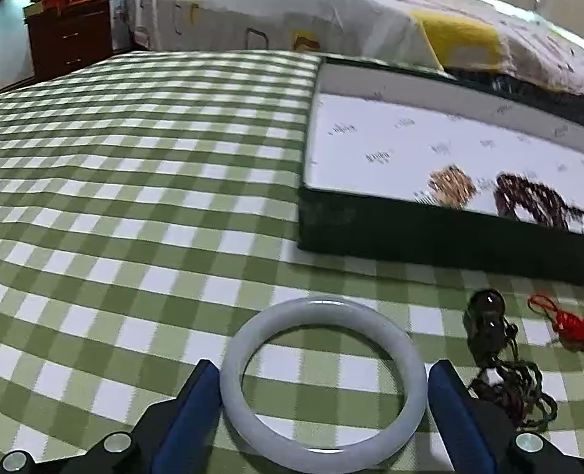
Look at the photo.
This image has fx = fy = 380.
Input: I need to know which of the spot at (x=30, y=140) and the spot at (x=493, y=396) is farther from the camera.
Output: spot at (x=30, y=140)
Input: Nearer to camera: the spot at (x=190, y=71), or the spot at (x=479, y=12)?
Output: spot at (x=190, y=71)
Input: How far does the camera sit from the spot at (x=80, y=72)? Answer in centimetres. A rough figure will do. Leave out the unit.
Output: 38
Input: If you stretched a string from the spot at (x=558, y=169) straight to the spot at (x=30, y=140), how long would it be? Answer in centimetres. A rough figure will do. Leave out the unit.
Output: 45
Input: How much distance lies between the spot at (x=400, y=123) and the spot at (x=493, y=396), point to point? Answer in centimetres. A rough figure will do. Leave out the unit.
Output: 23
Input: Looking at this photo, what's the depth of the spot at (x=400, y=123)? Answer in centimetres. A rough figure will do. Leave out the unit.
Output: 29
